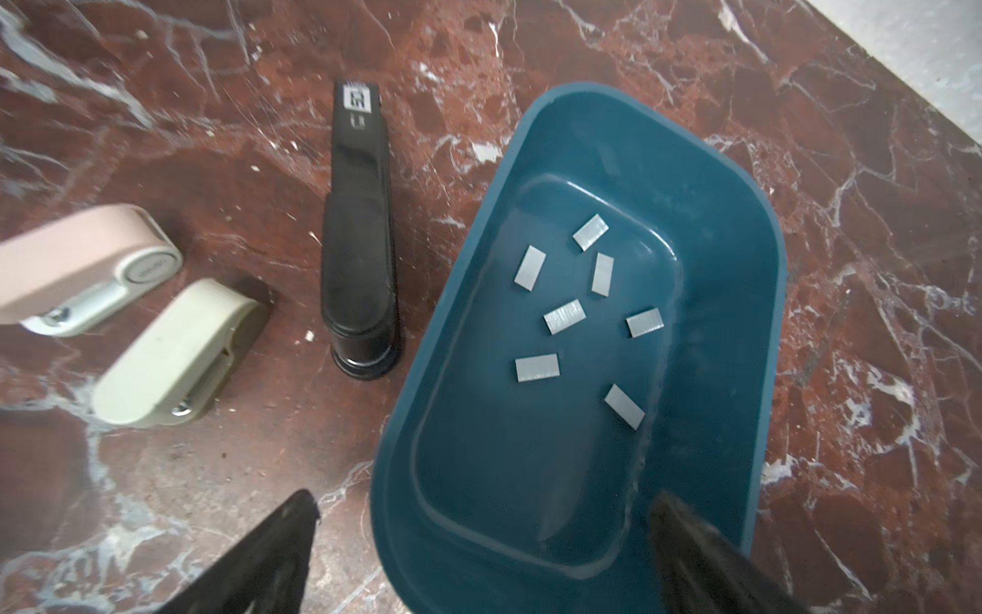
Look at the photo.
Ignore everything else; how wide is the stapler at (161, 385)?
=> roughly 0.041 m
If you measured straight from the blue tray at (516, 480) to the stapler at (161, 385) with a ruler, what would you get?
=> roughly 0.171 m
Camera-to-blue tray range?
=> roughly 0.196 m
